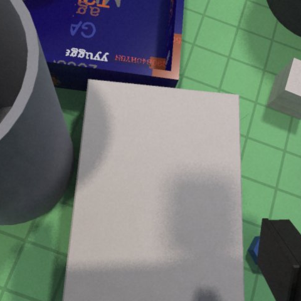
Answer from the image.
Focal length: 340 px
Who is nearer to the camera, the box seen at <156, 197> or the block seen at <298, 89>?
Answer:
The box.
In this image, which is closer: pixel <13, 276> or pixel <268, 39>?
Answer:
Pixel <13, 276>.
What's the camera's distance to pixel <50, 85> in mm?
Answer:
111 mm.
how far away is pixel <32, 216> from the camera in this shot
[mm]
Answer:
180 mm.
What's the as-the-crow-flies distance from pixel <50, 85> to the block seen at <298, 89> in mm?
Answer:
157 mm.
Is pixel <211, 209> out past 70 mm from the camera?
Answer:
Yes.
